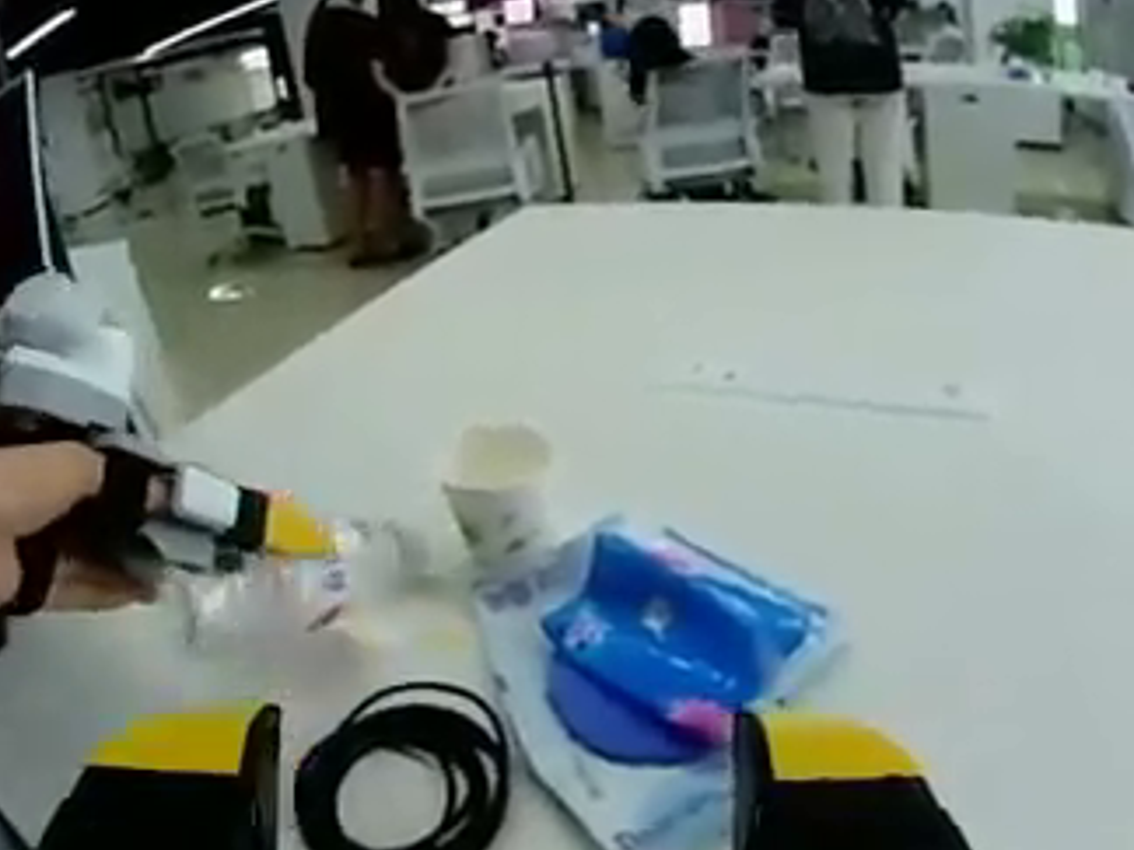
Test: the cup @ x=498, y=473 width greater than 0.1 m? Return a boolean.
false
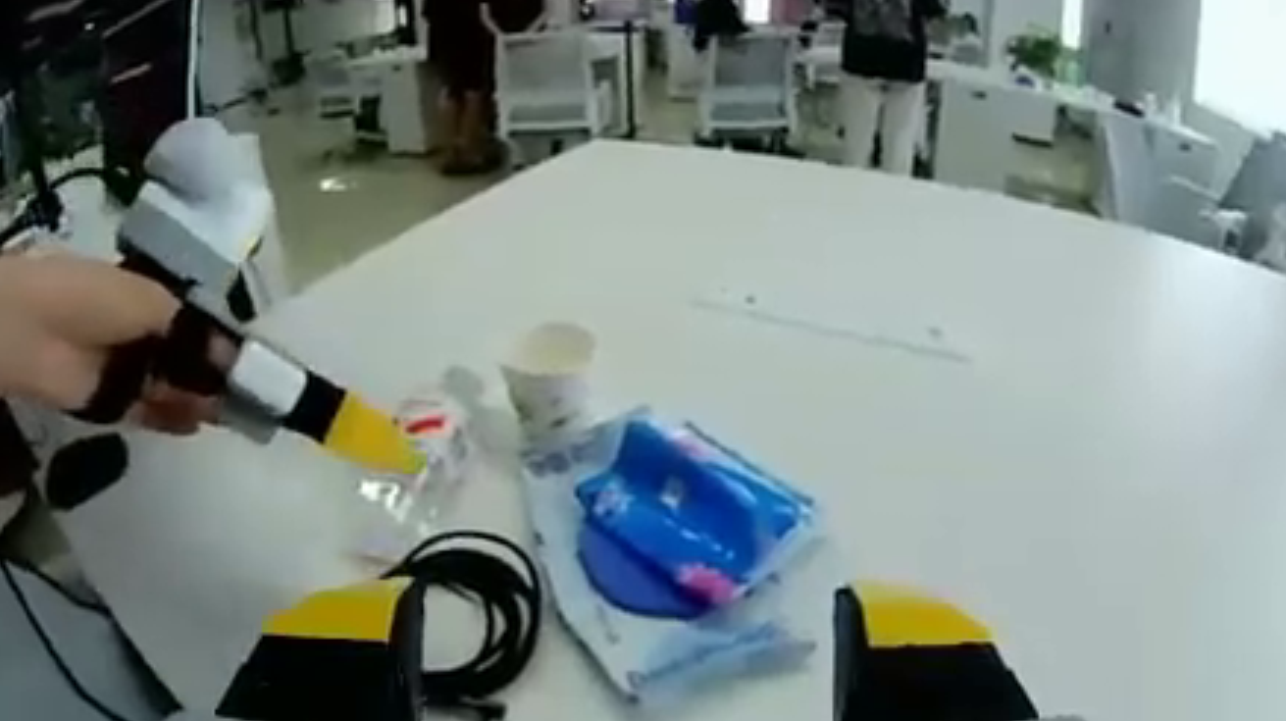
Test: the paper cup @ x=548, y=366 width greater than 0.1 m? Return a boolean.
false
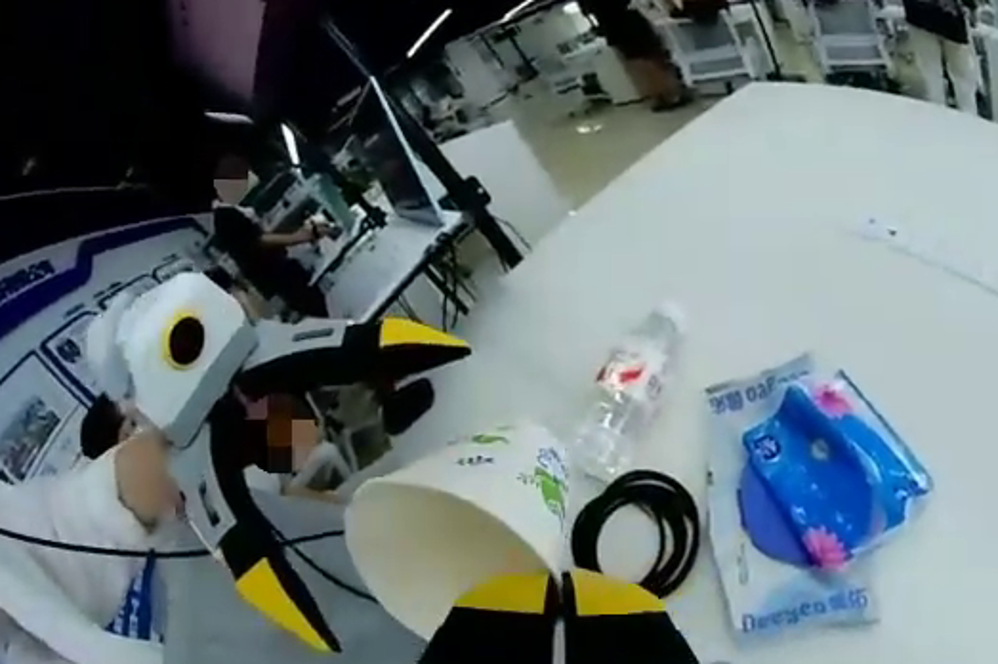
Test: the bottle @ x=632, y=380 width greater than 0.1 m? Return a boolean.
false
